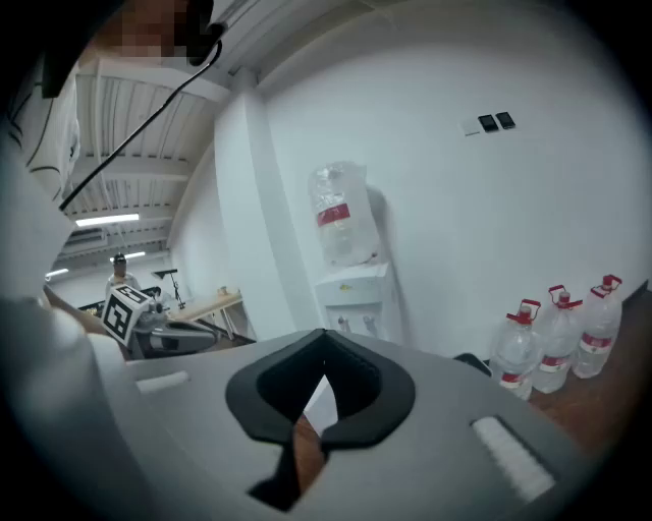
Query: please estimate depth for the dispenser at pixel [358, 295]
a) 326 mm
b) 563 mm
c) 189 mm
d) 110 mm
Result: b)
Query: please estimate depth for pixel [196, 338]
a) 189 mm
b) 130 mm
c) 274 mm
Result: a)
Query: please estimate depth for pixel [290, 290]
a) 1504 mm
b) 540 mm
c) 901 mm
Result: c)
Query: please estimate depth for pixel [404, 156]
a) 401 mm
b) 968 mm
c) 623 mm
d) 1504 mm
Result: c)
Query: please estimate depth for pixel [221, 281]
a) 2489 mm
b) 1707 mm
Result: b)
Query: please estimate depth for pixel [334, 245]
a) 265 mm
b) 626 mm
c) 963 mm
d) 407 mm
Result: b)
